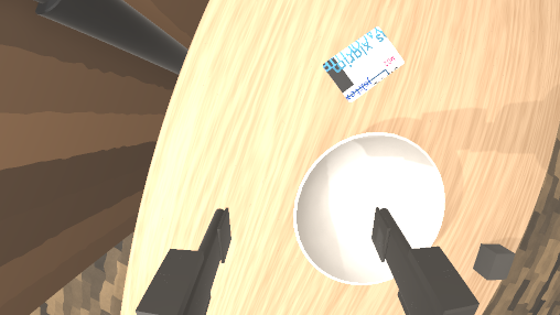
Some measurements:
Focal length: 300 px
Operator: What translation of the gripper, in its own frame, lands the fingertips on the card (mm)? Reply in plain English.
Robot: The card is 77 millimeters to the right, 99 millimeters up and 178 millimeters forward.
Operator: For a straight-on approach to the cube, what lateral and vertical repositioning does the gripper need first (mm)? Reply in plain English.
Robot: Adjust 266 millimeters to the right and 131 millimeters down.
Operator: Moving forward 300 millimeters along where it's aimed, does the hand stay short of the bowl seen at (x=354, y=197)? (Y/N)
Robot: N
